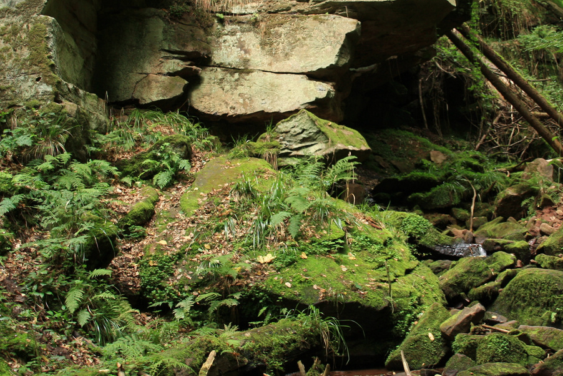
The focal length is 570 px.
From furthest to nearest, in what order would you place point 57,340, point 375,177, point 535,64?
point 535,64
point 375,177
point 57,340

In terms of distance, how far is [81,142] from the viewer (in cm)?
768

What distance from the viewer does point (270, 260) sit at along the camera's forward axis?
259 inches

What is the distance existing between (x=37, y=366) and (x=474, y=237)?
695cm

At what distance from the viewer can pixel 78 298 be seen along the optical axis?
5732 mm

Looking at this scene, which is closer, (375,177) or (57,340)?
(57,340)

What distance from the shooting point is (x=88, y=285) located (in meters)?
5.97

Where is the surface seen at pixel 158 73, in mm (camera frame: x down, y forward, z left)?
(-1856, 9295, 1968)

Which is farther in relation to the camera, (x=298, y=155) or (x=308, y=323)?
(x=298, y=155)

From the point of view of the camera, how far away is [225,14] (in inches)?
380

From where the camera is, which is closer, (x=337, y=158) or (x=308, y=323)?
(x=308, y=323)

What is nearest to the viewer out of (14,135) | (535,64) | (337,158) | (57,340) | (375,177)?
(57,340)

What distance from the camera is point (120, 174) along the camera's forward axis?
25.4 feet

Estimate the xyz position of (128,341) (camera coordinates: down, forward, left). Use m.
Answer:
(1.38, 5.53, 1.38)

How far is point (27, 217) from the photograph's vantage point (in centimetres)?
648

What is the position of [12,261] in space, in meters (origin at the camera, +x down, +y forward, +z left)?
(0.70, 5.95, 2.62)

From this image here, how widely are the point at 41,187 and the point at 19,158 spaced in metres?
0.69

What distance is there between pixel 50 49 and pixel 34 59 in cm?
25

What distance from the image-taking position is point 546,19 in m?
14.7

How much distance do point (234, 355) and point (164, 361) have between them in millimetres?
666

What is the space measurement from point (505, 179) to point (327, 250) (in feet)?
20.1

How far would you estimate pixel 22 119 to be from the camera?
287 inches

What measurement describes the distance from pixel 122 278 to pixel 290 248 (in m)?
1.86
